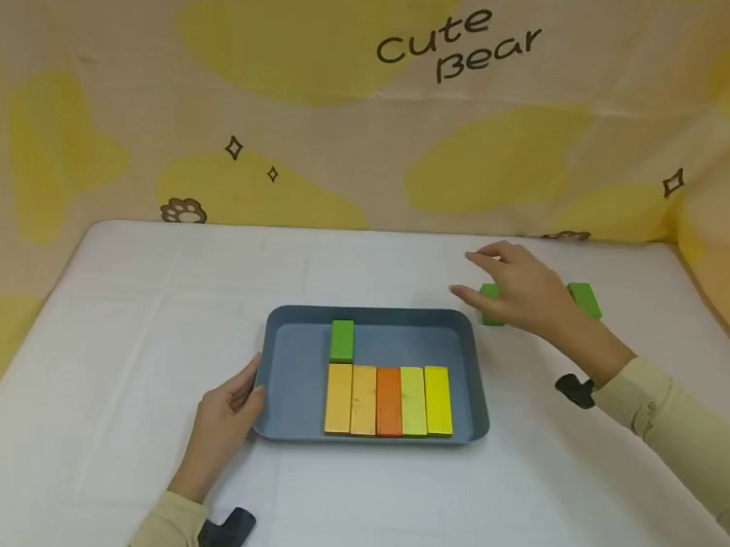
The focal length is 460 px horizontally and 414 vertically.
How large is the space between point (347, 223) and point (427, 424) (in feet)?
1.182

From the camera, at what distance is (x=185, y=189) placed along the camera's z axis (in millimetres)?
699

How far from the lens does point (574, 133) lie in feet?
1.969

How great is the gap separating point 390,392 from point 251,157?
401 millimetres

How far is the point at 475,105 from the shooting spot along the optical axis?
22.65 inches

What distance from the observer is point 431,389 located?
587 millimetres

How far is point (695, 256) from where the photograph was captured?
72.7 cm

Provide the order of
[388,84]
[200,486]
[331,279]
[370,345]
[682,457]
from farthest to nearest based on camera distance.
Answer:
1. [331,279]
2. [370,345]
3. [388,84]
4. [200,486]
5. [682,457]

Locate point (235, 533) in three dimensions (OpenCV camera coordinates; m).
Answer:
(-0.128, 0.284, 0.469)

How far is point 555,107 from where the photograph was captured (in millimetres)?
574

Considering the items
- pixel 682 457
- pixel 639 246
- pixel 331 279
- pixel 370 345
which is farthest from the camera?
pixel 639 246

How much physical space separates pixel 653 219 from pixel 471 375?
400mm

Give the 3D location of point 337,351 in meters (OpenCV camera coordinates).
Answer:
(-0.036, 0.111, 0.599)

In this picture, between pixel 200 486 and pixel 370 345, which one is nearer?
pixel 200 486

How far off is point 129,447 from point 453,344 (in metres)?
0.419

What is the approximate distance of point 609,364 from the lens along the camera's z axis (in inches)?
17.73

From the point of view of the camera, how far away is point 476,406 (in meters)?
0.573

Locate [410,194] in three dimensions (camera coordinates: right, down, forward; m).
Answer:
(0.070, -0.134, 0.698)

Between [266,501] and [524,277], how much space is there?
1.247 ft

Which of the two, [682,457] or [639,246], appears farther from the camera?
[639,246]

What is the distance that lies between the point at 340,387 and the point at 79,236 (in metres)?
0.502

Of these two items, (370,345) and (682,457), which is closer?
(682,457)

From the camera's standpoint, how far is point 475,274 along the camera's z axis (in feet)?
2.269
